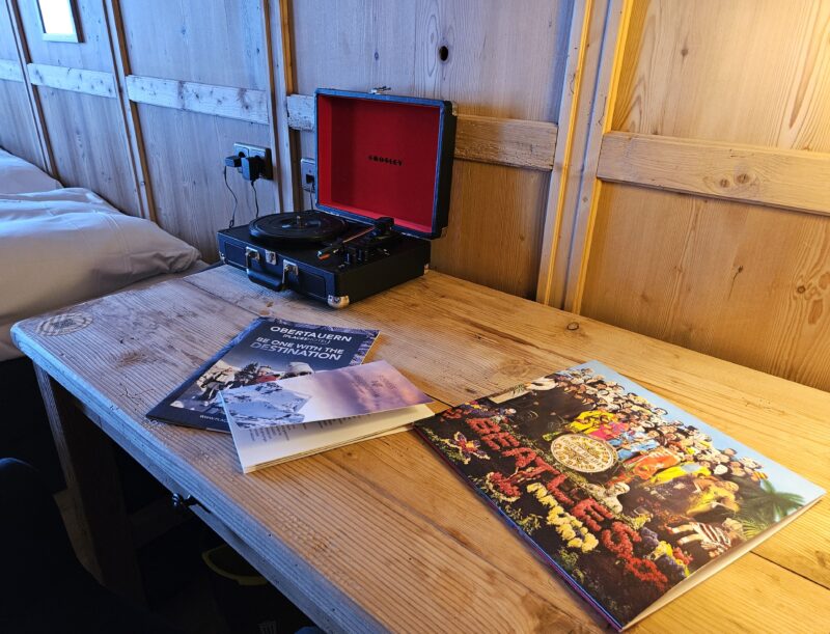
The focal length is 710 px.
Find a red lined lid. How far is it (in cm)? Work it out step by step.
Location: (380, 158)
Edge pixels: (323, 90), (437, 233)
Size in the image = sqrt((437 - 323)^2 + (233 - 90)^2) = 183 px
Physical size: about 37.0 cm
Depth = focal length * physical size / size in the image = 710 * 37.0 / 183 = 143.6 cm
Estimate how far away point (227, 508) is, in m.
0.84
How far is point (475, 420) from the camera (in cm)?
96.3
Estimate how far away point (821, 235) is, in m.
1.05
